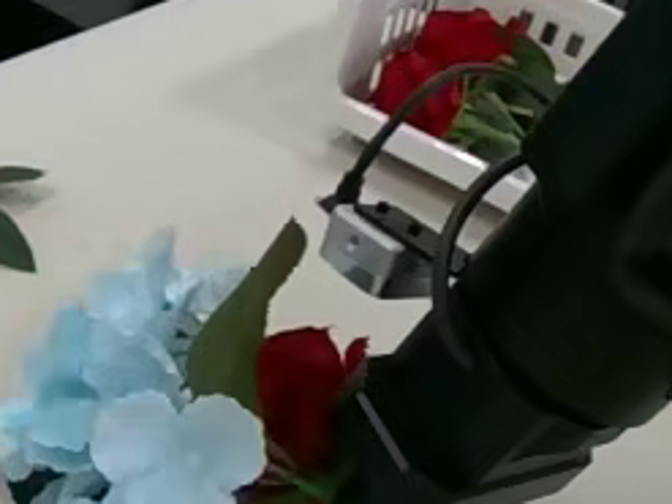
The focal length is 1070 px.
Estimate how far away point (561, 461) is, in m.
0.399
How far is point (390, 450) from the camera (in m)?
0.378
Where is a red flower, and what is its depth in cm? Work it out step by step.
Location: (300, 385)
Opposite edges: (277, 460), (320, 328)
Size in the image = √((320 - 277)² + (460 - 328)²) = 139 px
True size ≈ 5.9 cm
Depth = focal length · true size / size in the image = 1070 · 5.9 / 139 = 45.4 cm
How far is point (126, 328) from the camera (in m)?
0.399
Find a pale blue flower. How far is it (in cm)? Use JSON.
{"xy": [175, 483], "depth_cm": 36.5}
